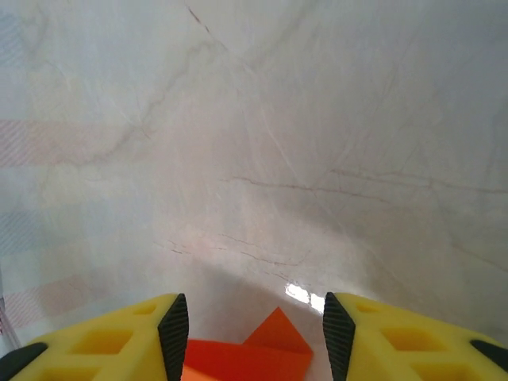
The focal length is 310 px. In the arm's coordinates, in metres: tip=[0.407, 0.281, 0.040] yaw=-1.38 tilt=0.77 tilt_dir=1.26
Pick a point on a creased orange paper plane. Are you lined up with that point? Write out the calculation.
Creased orange paper plane: pixel (275, 353)
Where the gripper would land, going straight down: (305, 279)
Offset right in the image ≈ -0.007 m
Offset up in the image ≈ -0.028 m
Image right, in the arm's axes = (cos(yaw), sin(yaw)) = (cos(-1.38), sin(-1.38)) = (0.190, -0.982)
Image up, in the arm's axes = (-sin(yaw), cos(yaw)) = (0.982, 0.190)
Move = offset right × image right + offset up × image up = -0.007 × (0.190, -0.982) + (-0.028) × (0.982, 0.190) = (-0.029, 0.002) m
Target = tip + move = (0.407, 0.281) + (-0.029, 0.002) = (0.378, 0.283) m
Distance to move = √((-0.029)² + 0.002²) = 0.029 m
Lined up (within 0.02 m)? 0.029 ≥ 0.02, so no
